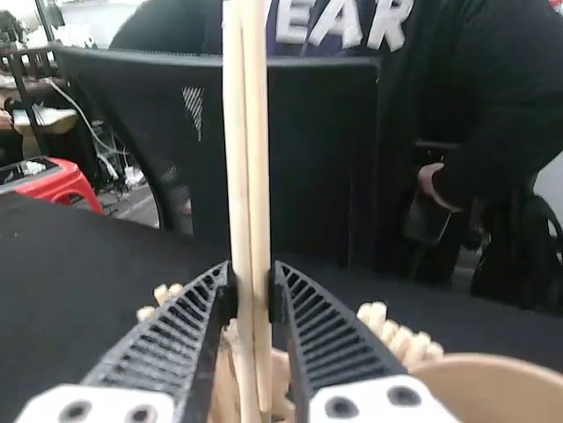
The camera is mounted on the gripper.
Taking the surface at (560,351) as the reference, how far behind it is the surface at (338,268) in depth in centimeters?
10 cm

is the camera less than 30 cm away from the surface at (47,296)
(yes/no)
No

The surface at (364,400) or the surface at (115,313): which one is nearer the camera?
The surface at (364,400)

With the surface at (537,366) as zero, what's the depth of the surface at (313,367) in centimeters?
-22 cm

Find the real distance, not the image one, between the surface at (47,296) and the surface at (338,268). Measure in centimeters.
30 cm

